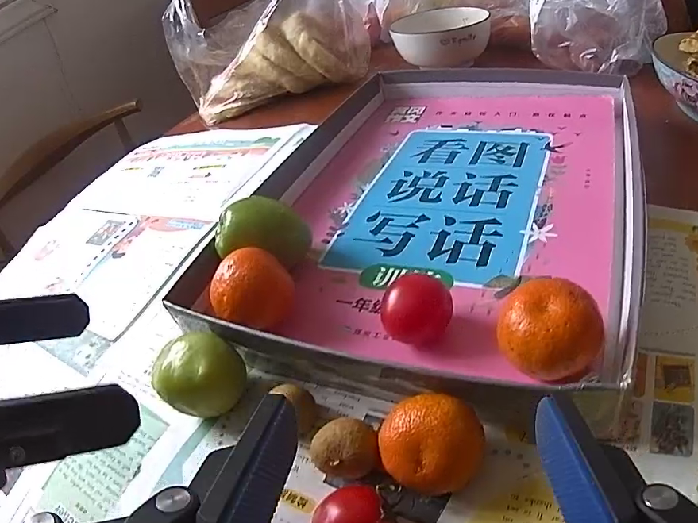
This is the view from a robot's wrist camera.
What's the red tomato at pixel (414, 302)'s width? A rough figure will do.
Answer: 3 cm
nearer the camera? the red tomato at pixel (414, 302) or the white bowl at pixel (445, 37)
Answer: The red tomato
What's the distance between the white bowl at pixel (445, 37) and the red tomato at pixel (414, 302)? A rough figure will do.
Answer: 36 cm
